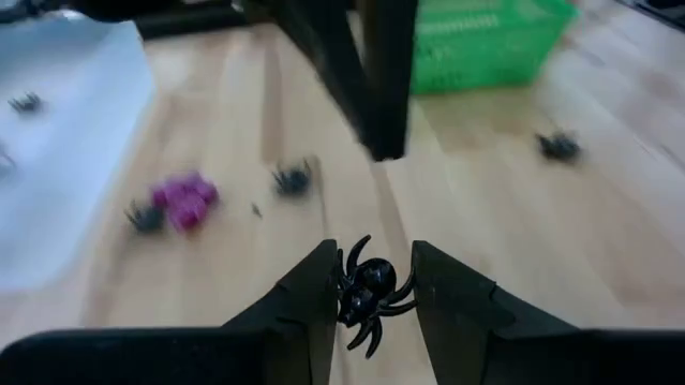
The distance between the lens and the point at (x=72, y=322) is 179 mm.
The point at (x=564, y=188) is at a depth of 211 mm.
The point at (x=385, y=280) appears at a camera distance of 101 mm.
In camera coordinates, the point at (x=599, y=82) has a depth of 287 mm.
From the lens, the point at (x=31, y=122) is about 319 mm away.
